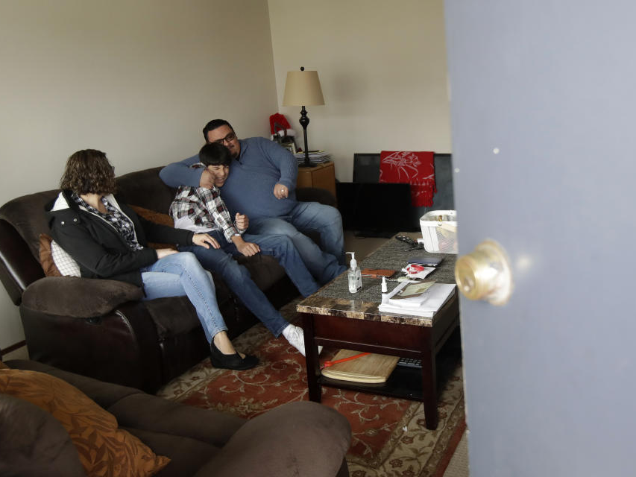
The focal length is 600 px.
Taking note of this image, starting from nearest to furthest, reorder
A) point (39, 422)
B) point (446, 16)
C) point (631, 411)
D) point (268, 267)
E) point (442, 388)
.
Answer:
point (631, 411) → point (446, 16) → point (39, 422) → point (442, 388) → point (268, 267)

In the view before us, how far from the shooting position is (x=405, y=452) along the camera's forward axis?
1920 mm

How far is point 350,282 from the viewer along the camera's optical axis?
2299 mm

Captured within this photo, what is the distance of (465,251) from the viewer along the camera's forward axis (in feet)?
1.83

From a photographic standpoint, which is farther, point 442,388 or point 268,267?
point 268,267

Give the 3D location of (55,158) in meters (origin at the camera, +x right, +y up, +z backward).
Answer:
(-1.47, 0.45, -3.33)

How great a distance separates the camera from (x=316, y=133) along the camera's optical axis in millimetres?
5309

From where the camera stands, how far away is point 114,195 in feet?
9.20

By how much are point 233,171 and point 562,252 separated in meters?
3.17

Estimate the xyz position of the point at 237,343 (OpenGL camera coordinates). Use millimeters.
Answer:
(-396, -515, -2935)

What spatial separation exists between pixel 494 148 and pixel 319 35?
485cm

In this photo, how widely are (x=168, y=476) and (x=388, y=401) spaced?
3.77 feet

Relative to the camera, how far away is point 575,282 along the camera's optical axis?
1.53ft

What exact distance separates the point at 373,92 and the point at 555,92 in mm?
4685

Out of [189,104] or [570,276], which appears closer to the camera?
[570,276]

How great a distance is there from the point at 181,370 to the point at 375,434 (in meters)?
0.98

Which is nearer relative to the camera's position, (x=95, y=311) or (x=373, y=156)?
(x=95, y=311)

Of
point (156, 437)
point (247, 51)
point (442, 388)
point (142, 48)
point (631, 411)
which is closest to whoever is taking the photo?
point (631, 411)

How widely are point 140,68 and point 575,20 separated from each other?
3.81 meters

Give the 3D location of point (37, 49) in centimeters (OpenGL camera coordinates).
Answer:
(-152, 103, -323)

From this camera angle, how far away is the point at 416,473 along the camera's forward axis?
5.95ft

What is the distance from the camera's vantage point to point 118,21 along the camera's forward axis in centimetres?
371

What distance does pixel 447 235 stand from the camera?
2.60 meters
